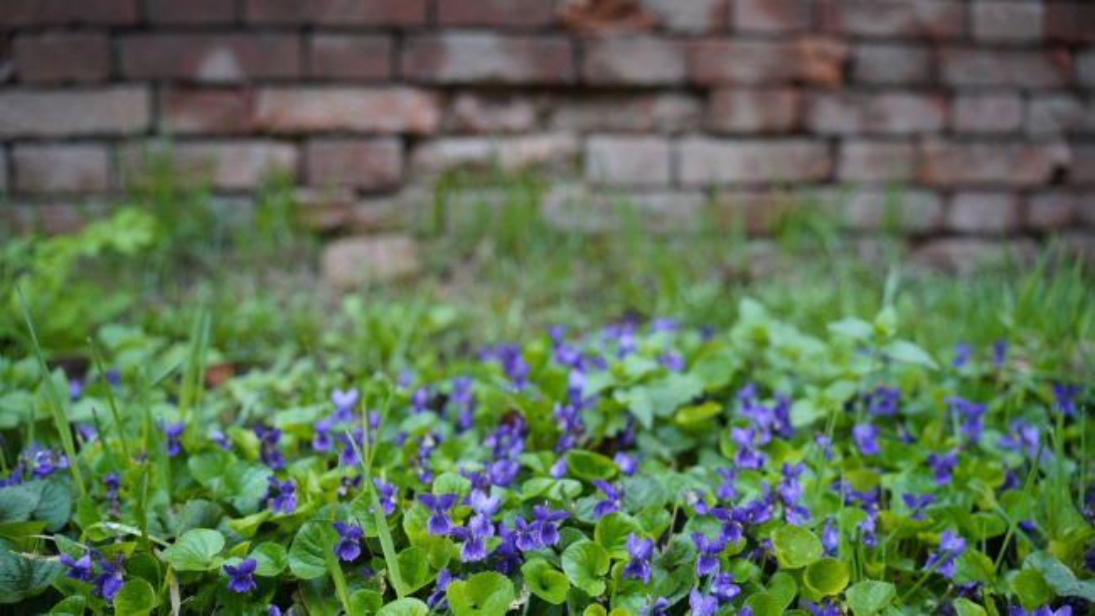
how far away is the red brick seen at <347, 110> from the thin green stalk seen at <54, 403>
Use centimetres. Format: JSON
Answer:
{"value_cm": 65.5}
Depth comparison between the thin green stalk seen at <54, 403> and the red brick seen at <347, 110>: which is farther? Format: JSON
Answer:
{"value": "red brick"}
Let me know the length of the red brick seen at <347, 110>. Use centimetres. Format: JSON
Answer:
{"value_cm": 23.1}
